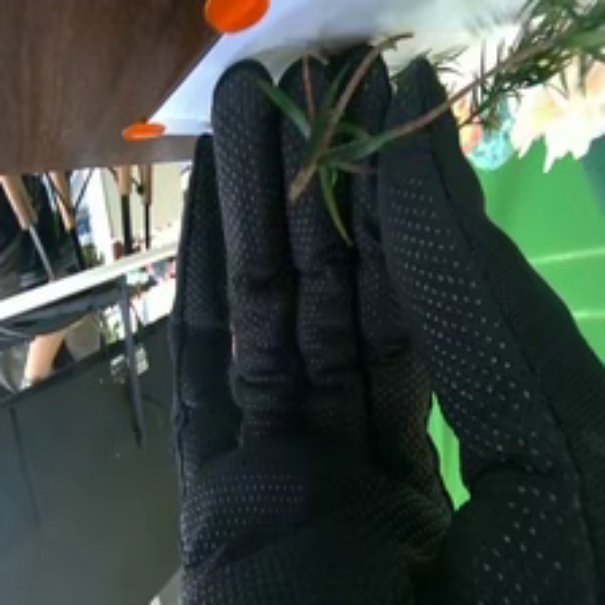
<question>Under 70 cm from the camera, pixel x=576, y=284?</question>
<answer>No</answer>
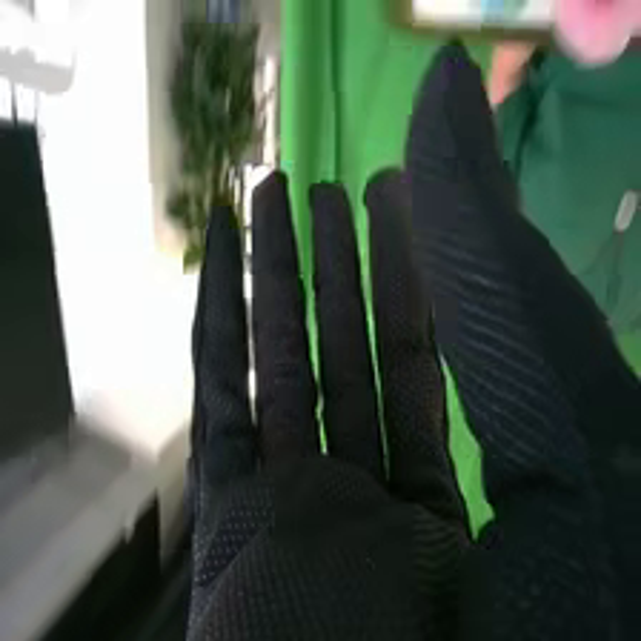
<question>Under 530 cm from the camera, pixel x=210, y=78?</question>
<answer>Yes</answer>
